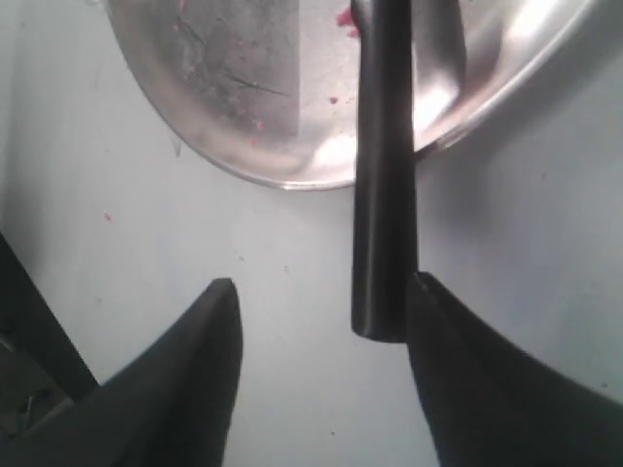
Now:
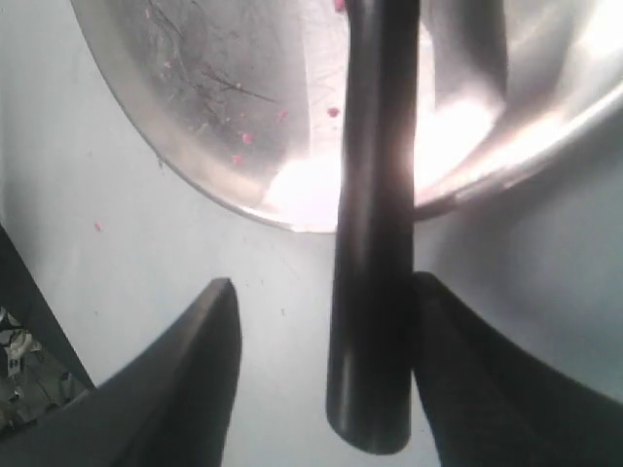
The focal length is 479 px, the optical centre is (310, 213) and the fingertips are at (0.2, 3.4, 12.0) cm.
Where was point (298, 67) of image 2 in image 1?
[306, 68]
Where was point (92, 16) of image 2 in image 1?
[128, 28]
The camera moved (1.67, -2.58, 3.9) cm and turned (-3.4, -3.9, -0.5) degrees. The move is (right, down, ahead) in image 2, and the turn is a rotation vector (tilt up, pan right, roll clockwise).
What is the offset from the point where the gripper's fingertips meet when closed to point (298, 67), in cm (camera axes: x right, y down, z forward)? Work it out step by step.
Same point in image 1: (306, 68)
Lens distortion: small
Corrected for the turn = (306, 68) rotated by (3.4, 3.9, 0.5) degrees = (340, 36)
Parallax in x = 340 - 298 = 42 px
Pixels from centre = 340 - 310 = 30 px
Depth = (focal length * move right - pixels from centre * move ahead) / parallax = (479 * 1.67 - 30 * 3.9) / 42 = (799.93 - 117) / 42 = 682.93 / 42 = 16.3 cm
Right of the camera = (x - centre x) * depth / focal length = (298 - 310) * 16.3 / 479 = -0.4 cm
Down from the camera = (y - centre y) * depth / focal length = (67 - 213) * 16.3 / 479 = -5.0 cm
From the fingertips = (right, down, depth) - fingertips = (-0.4, -5.0, 16.3) - (0.2, 3.4, 12.0) = (-0.6, -8.4, 4.3) cm
Would the fingertips close on that exact spot? no
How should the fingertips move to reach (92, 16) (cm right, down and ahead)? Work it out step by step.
Same point in image 1: (128, 28)
Lens distortion: small
Corrected for the turn = (128, 28) rotated by (3.4, 3.9, 0.5) degrees = (162, -2)
Parallax in x = 162 - 92 = 70 px
Pixels from centre = 162 - 310 = -148 px
Depth = (focal length * move right - pixels from centre * move ahead) / parallax = (479 * 1.67 - (-148) * 3.9) / 70 = (799.93 - (-577.2)) / 70 = 1377.13 / 70 = 19.7 cm
Right of the camera ≈ -8.8 cm
Down from the camera ≈ -8.0 cm
From the fingertips = (right, down, depth) - fingertips = (-8.8, -8.0, 19.7) - (0.2, 3.4, 12.0) = (-9.0, -11.4, 7.7) cm
Would the fingertips close on that exact spot? no
